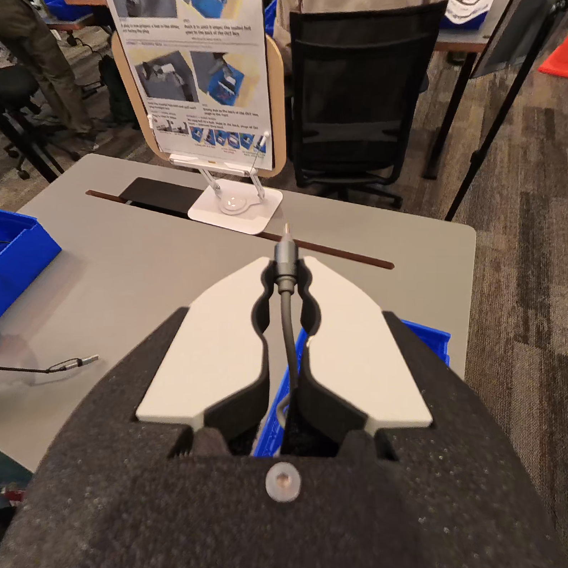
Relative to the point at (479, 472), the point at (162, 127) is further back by 56.1 centimeters.
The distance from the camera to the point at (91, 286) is 67.9 centimeters.
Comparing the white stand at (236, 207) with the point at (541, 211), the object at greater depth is the point at (541, 211).
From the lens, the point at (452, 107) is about 166.9 centimeters away.
